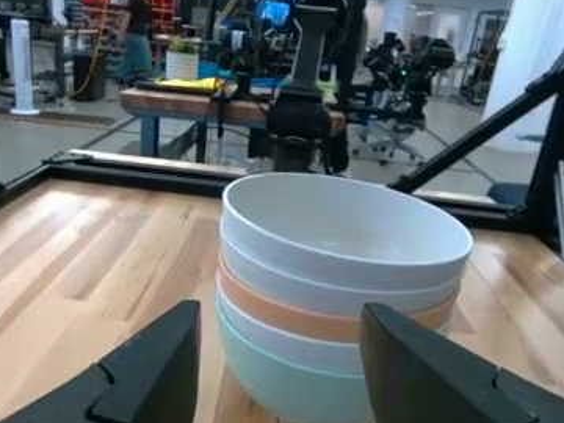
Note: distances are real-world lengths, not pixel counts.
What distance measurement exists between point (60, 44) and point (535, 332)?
531.2 centimetres

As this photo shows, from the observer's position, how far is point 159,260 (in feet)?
1.766

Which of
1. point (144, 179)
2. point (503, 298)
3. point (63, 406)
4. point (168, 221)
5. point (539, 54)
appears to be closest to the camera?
point (63, 406)

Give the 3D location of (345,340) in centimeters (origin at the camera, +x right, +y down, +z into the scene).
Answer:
(3.2, 6.7, 26.2)

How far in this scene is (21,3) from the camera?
481.5 cm

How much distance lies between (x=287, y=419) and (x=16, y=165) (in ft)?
11.358

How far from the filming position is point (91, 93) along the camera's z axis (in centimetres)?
513.2

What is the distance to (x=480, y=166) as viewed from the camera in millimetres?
3976

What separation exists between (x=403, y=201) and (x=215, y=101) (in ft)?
4.723

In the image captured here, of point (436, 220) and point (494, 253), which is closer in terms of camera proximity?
point (436, 220)

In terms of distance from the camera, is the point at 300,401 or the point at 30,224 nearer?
the point at 300,401

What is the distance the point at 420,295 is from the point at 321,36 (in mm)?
539

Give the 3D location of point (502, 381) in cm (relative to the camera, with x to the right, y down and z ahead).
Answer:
(3.0, 2.3, 7.1)

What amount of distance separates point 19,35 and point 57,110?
30.42 inches

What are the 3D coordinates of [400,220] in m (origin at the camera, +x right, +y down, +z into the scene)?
(0.080, 0.006, 0.356)

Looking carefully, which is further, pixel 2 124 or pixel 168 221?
pixel 2 124

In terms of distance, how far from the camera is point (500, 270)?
62.2 centimetres

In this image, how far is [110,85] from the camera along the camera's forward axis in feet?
18.135

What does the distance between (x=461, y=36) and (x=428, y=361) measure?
544.5 centimetres

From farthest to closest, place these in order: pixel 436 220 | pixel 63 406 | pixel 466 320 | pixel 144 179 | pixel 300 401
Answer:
pixel 144 179
pixel 466 320
pixel 436 220
pixel 300 401
pixel 63 406

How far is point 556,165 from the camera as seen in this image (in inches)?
28.93

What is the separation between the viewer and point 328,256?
248mm

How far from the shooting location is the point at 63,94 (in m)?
5.132
